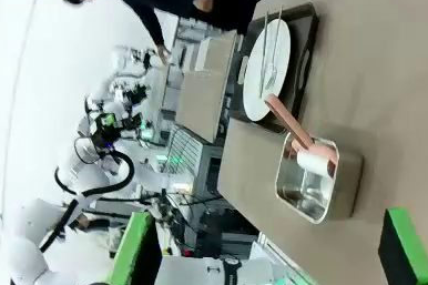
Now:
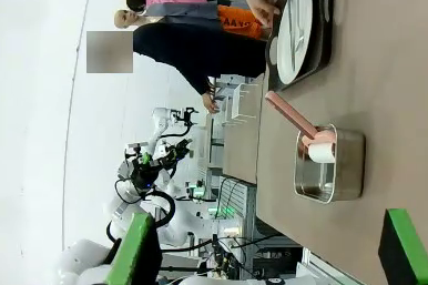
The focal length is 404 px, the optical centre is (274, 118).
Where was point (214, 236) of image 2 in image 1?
[163, 191]
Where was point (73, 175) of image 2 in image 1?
[23, 100]
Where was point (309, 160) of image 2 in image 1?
[295, 162]
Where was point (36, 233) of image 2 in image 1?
out of view
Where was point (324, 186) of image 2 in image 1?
[306, 192]
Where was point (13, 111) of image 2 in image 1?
out of view
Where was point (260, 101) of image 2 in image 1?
[228, 60]
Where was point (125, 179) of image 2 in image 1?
[85, 136]
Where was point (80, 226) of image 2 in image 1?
[24, 153]
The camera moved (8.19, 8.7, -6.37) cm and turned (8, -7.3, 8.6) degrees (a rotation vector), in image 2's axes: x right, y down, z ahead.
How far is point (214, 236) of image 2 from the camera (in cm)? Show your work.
Same point in image 1: (163, 191)
Lens distortion: too large to triangulate
Depth by eye: about 211.8 cm
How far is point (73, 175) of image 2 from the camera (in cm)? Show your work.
Same point in image 1: (23, 100)
Lens distortion: too large to triangulate
Depth by eye: about 450.1 cm
